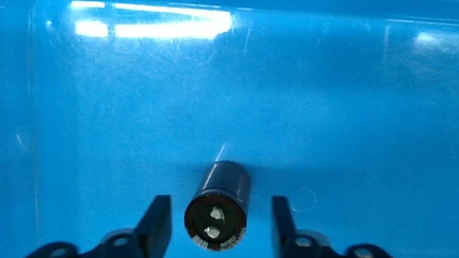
[request] Ignoring left-right and up-down, how far ahead of the fingers along the gripper's axis is the blue tray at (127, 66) in centimeters? Round it. Don't use digits.
[reply] Four centimetres
[request] Looking at the gripper, is the blue tray off to its left or its right?
[reply] Left
[request] in gripper frame, up/down to the blue tray in centimeters? Round it. Don't use digits.
[reply] Eight centimetres up
[request] I'm trying to aim at the capacitor — tell me the sideways and up/down shift. (Unit: centimeters) Round it. Don't use digits.
[reply] Zero centimetres left, one centimetre up
